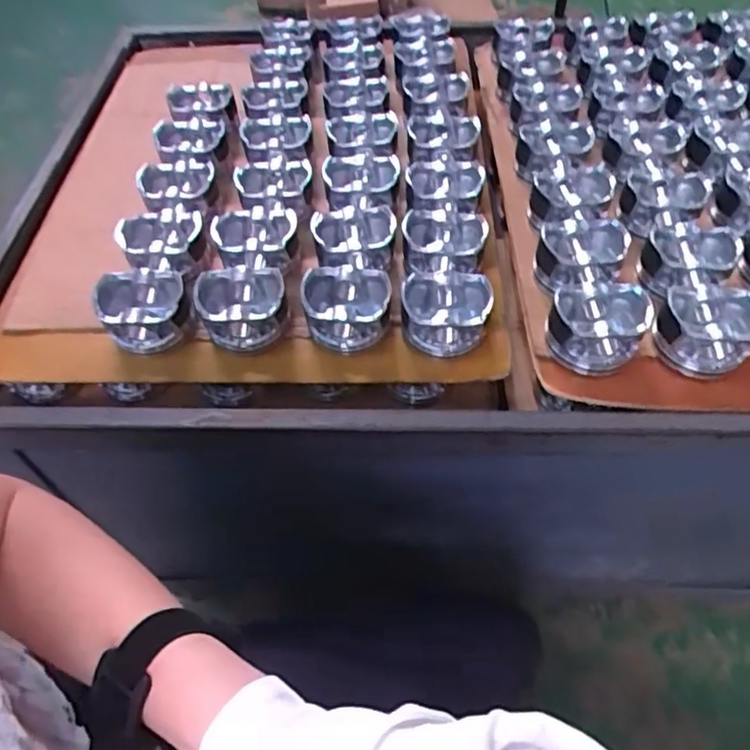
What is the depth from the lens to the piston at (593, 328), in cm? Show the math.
Edge pixels: (546, 326), (651, 326)
Actual size across the line of sight ≈ 9.5 cm
Size in pixels = 651 − 546 = 105 px
Focal length ≈ 620 px
Distance from the camera = focal length × actual size ÷ size in pixels = 620 × 9.5 ÷ 105 = 56.1 cm
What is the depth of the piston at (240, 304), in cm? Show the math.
Edge pixels: (194, 309), (288, 309)
Actual size across the line of sight ≈ 8.9 cm
Size in pixels = 288 − 194 = 94 px
Distance from the camera = focal length × actual size ÷ size in pixels = 620 × 8.9 ÷ 94 = 58.7 cm
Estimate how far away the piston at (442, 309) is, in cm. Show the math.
Edge pixels: (400, 302), (494, 302)
Actual size across the line of sight ≈ 8.7 cm
Size in pixels = 494 − 400 = 94 px
Distance from the camera = focal length × actual size ÷ size in pixels = 620 × 8.7 ÷ 94 = 57.4 cm
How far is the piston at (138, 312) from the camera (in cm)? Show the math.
Edge pixels: (92, 297), (184, 297)
Actual size across the line of sight ≈ 8.8 cm
Size in pixels = 184 − 92 = 92 px
Distance from the camera = focal length × actual size ÷ size in pixels = 620 × 8.8 ÷ 92 = 59.3 cm
